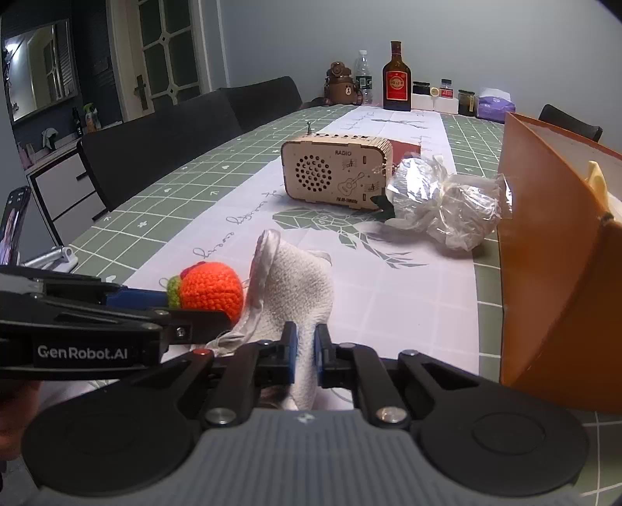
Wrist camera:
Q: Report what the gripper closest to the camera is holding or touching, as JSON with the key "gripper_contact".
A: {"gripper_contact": "white textured cloth item"}
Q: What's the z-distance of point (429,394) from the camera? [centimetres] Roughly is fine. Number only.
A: 6
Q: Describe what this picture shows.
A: A black gripper reaches over a long table with a green grid-patterned cover and a white runner, where a white cloth item, an orange crocheted object, a small radio, a crumpled clear plastic bag, an orange-brown box and several bottles can be seen.
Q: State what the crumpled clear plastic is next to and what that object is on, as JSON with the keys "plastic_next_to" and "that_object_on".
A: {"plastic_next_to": "radio", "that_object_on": "table with a white runner"}
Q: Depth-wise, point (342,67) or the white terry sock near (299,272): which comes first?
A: white terry sock near (299,272)
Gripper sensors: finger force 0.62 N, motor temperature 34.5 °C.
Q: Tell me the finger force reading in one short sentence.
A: The finger force reading is 0.62 N.
